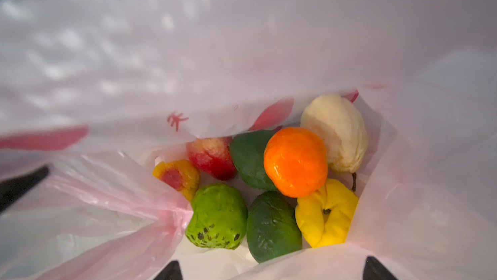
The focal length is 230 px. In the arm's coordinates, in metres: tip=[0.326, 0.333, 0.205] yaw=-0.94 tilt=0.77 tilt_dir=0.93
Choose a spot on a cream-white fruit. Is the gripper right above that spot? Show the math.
Cream-white fruit: pixel (331, 117)
Going straight down, the gripper lands at: (304, 233)
Error right in the picture ~ 0.034 m
Error up in the picture ~ 0.104 m
Picture right, in the arm's axes = (cos(yaw), sin(yaw)) = (cos(-0.94), sin(-0.94)) = (0.590, -0.808)
Picture up, in the arm's axes = (-sin(yaw), cos(yaw)) = (0.808, 0.590)
Move = error right * picture right + error up * picture up = 0.034 * (0.590, -0.808) + 0.104 * (0.808, 0.590) = (0.104, 0.034) m
Goal = tip + move = (0.326, 0.333) + (0.104, 0.034) = (0.430, 0.367) m
Distance to move = sqrt(0.104**2 + 0.034**2) = 0.109 m
Lined up (within 0.02 m)? 0.109 >= 0.02, so no
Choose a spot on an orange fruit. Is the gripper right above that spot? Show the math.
Orange fruit: pixel (295, 166)
Going straight down, the gripper lands at: (304, 233)
Error right in the picture ~ 0.000 m
Error up in the picture ~ 0.054 m
Picture right, in the arm's axes = (cos(yaw), sin(yaw)) = (cos(-0.94), sin(-0.94)) = (0.590, -0.808)
Picture up, in the arm's axes = (-sin(yaw), cos(yaw)) = (0.808, 0.590)
Move = error right * picture right + error up * picture up = 0.000 * (0.590, -0.808) + 0.054 * (0.808, 0.590) = (0.044, 0.032) m
Goal = tip + move = (0.326, 0.333) + (0.044, 0.032) = (0.370, 0.365) m
Distance to move = sqrt(0.044**2 + 0.032**2) = 0.054 m
Lined up (within 0.02 m)? 0.054 >= 0.02, so no
